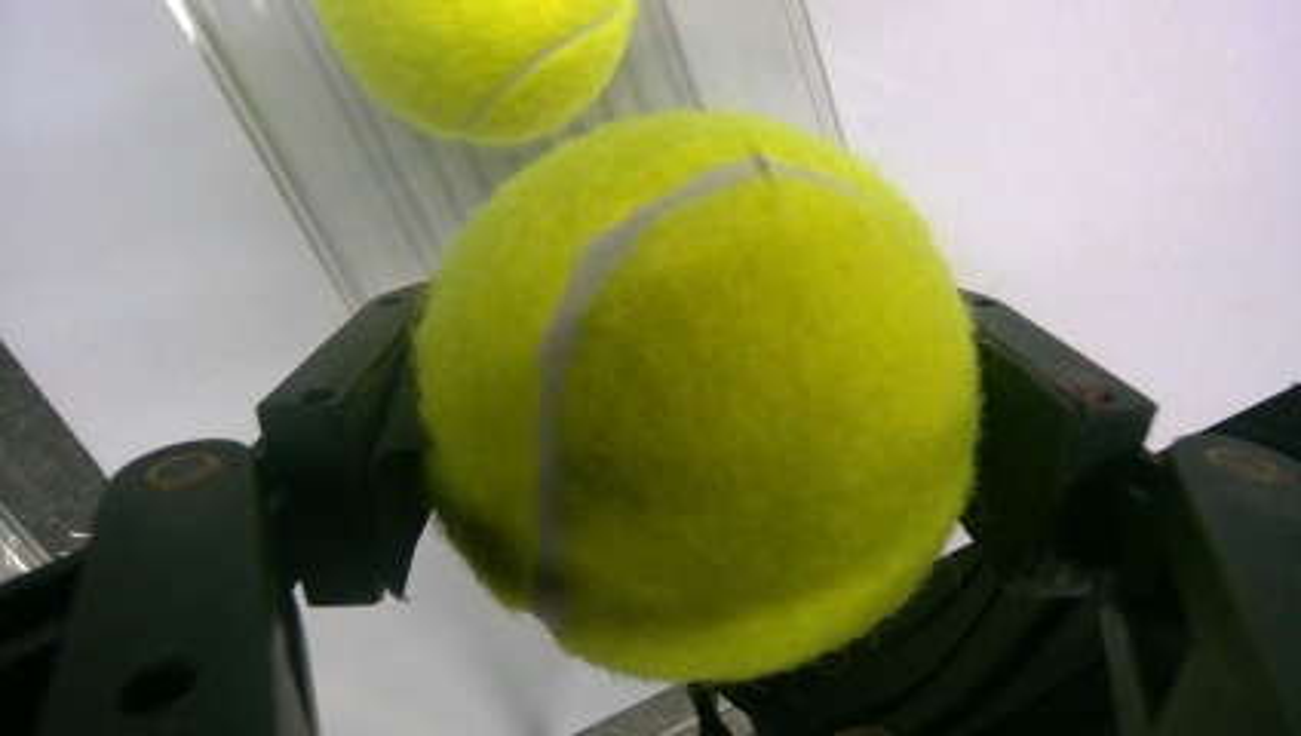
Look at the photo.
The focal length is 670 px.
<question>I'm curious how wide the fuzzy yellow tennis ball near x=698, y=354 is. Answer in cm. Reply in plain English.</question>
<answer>The fuzzy yellow tennis ball near x=698, y=354 is roughly 5.4 cm across.</answer>
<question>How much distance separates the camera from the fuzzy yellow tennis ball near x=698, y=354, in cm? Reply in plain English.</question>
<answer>In camera coordinates, the fuzzy yellow tennis ball near x=698, y=354 has a depth of 5.2 cm.</answer>
